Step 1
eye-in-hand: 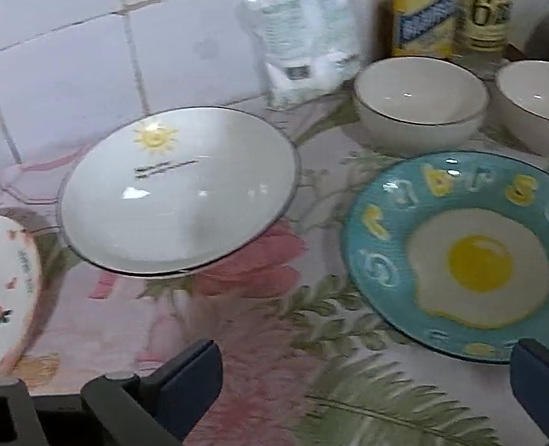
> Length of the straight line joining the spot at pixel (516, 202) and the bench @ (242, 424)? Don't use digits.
twenty-seven centimetres
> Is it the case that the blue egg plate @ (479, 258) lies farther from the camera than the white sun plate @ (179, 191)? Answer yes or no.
no
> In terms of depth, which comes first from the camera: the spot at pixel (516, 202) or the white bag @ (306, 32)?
the spot at pixel (516, 202)
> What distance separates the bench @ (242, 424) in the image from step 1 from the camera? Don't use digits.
thirty-one centimetres
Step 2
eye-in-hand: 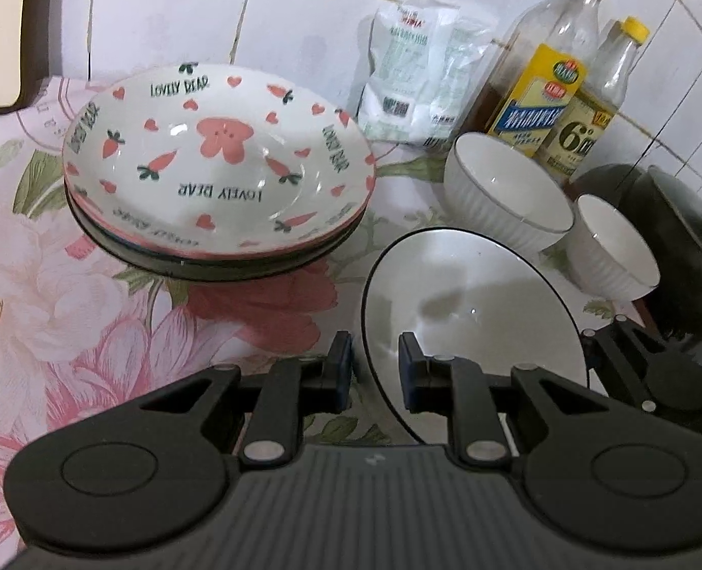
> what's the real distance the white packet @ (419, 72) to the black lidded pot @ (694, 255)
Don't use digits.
thirty-seven centimetres
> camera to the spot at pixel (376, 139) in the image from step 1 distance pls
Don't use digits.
forty-six centimetres
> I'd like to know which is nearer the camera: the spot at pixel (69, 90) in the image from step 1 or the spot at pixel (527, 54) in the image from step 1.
the spot at pixel (69, 90) in the image from step 1
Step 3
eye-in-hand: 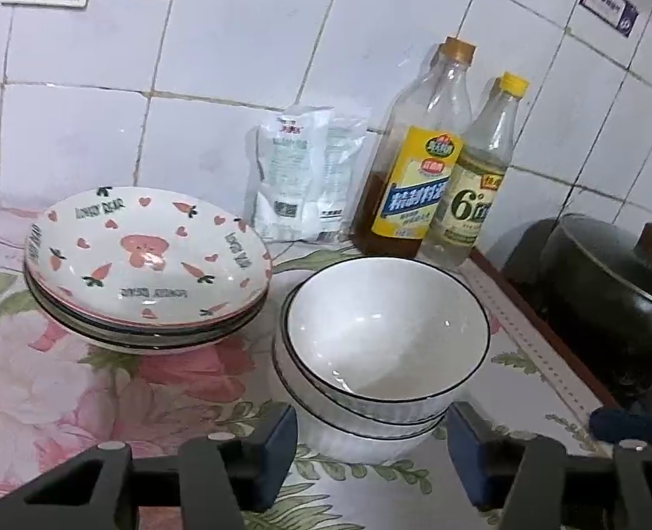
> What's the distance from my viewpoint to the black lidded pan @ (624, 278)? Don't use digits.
fifty centimetres
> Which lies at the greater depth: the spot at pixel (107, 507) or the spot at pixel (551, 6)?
the spot at pixel (551, 6)
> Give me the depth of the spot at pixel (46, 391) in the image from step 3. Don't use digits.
twenty-nine centimetres
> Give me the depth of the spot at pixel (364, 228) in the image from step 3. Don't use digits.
fifty-eight centimetres
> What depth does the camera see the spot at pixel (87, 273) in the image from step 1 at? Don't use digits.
forty-one centimetres
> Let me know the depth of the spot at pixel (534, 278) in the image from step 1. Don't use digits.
thirty-five centimetres
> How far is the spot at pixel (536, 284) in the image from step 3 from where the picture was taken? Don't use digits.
sixty-three centimetres
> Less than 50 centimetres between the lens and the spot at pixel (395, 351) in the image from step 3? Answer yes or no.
yes
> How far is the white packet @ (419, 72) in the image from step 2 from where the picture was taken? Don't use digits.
twenty-nine centimetres
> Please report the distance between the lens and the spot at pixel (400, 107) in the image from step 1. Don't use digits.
forty-nine centimetres
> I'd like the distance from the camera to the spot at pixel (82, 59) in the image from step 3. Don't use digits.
forty-one centimetres
